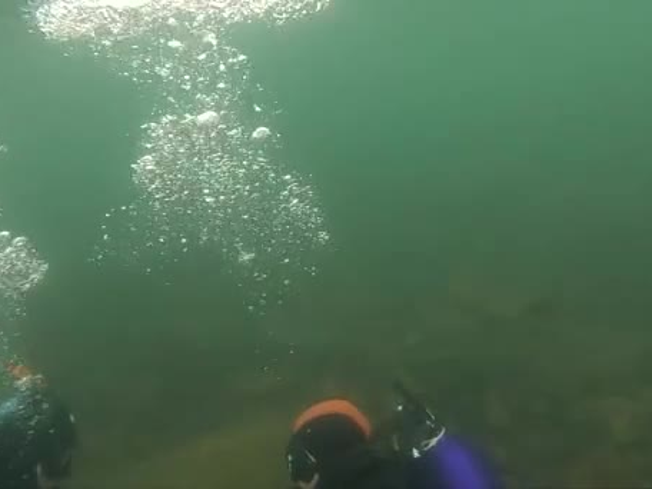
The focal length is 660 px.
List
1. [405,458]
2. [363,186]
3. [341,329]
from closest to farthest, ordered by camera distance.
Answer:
1. [405,458]
2. [341,329]
3. [363,186]

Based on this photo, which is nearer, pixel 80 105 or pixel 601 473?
pixel 601 473

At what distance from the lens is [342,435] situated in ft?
8.59

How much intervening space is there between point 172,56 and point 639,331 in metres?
4.31

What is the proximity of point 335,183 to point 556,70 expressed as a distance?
3326 millimetres

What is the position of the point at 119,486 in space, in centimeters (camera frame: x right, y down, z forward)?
(-108, 127, 342)

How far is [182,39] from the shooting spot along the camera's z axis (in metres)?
5.97

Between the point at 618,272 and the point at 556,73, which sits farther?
the point at 556,73

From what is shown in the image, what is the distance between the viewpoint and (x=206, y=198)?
15.4 ft

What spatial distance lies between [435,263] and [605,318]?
108 centimetres

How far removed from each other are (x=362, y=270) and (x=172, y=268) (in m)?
1.25

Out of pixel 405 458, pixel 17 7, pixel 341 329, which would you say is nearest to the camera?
pixel 405 458

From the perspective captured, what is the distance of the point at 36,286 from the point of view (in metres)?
4.18

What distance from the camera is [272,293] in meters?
4.11

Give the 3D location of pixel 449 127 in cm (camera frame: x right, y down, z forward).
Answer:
(108, -102, 585)

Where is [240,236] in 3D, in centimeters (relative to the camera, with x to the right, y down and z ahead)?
(-58, -5, 445)

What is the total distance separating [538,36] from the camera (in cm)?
746

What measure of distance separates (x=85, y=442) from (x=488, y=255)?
280cm

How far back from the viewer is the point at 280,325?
3960 mm

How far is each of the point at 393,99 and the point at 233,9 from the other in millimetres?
1811

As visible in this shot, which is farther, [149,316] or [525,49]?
[525,49]

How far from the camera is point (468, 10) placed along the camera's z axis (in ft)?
25.3

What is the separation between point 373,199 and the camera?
16.2 feet
